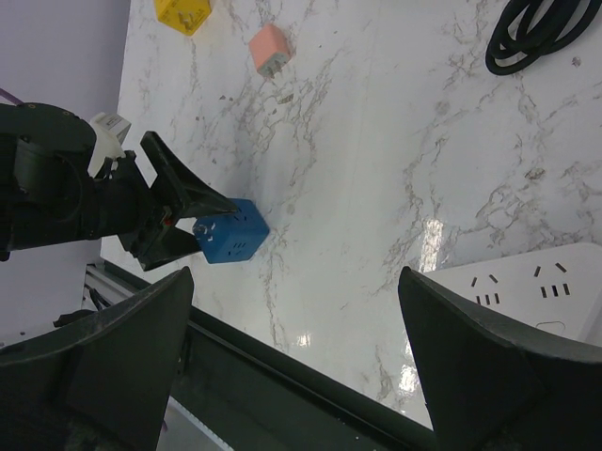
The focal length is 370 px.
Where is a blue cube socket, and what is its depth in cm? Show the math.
Pixel: (229, 239)
Edges: (203, 251), (261, 216)
Span in the image = sqrt((261 - 203)^2 + (251 - 216)^2) = 68 px
True span ≈ 8.1 cm
Depth = focal length * true span / span in the image = 370 * 8.1 / 68 = 44.1 cm
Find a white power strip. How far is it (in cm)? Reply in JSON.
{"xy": [548, 288], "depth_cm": 24.1}
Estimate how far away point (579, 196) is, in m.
0.260
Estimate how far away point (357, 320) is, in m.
0.370
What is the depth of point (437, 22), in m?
0.331
